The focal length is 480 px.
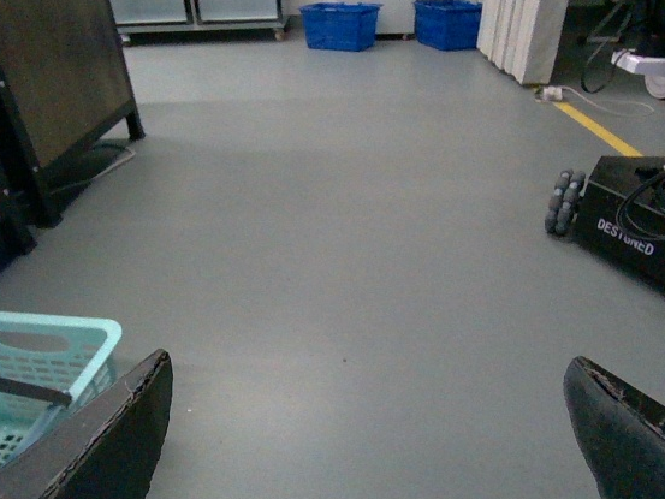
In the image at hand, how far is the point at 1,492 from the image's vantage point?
0.061m

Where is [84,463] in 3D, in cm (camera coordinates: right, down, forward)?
(-3.6, 3.1, 6.8)

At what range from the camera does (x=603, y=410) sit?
8.5cm

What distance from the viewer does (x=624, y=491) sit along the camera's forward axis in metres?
0.081

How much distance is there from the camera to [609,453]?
3.31 inches

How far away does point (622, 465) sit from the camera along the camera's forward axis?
8.1 centimetres

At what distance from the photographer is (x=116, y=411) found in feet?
0.252

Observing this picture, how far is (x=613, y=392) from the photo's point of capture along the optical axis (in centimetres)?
8.4

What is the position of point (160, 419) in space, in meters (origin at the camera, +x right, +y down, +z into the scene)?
(-0.033, 0.033, 0.092)

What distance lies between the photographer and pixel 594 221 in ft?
3.407

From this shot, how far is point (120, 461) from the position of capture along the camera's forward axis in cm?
7.7
